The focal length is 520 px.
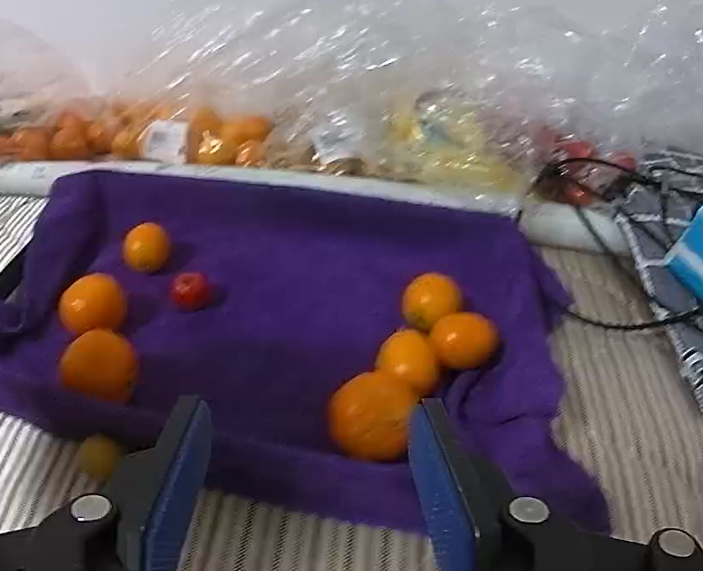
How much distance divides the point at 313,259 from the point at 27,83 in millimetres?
343

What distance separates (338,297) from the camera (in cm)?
32.6

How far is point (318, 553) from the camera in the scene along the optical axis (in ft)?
0.685

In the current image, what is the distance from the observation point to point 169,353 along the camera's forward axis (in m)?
0.285

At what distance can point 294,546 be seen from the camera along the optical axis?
0.211 m

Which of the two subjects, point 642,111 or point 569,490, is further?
point 642,111

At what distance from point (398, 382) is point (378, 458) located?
0.119 ft

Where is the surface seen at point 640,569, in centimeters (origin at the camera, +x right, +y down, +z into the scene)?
(4.8, 4.6, 6.6)

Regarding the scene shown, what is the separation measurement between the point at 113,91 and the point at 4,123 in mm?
124

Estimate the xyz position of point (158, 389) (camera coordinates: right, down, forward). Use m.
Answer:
(-0.105, 0.057, 0.265)

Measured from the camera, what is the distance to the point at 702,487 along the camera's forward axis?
0.744ft

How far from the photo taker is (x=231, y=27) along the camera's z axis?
41.1 centimetres

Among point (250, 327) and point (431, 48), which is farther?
point (431, 48)

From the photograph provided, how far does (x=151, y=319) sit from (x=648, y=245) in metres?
0.352

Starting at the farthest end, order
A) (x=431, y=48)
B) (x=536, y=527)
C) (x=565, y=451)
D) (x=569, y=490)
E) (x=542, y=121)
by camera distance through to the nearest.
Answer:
(x=431, y=48) → (x=542, y=121) → (x=565, y=451) → (x=569, y=490) → (x=536, y=527)

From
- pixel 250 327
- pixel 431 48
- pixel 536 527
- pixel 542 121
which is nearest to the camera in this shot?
pixel 536 527

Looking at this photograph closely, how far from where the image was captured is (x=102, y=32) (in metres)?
0.462

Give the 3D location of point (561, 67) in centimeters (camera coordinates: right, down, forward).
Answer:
(16.5, -16.6, 35.1)

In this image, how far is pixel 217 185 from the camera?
369mm

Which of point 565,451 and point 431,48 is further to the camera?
point 431,48

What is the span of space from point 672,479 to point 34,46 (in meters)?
0.589

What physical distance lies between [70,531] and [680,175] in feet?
1.824

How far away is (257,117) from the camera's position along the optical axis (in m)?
0.452
